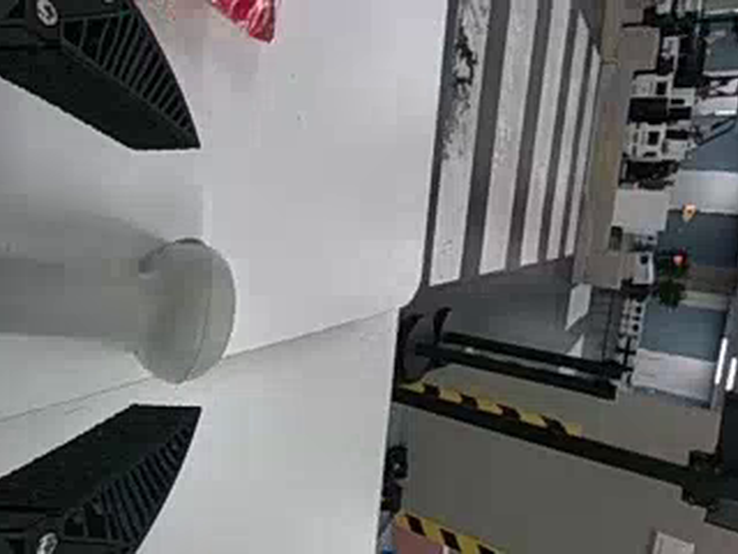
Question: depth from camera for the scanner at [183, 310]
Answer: Around 0.221 m

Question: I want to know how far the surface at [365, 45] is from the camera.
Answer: Around 0.414 m

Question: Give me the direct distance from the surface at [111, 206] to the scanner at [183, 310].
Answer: Around 0.077 m

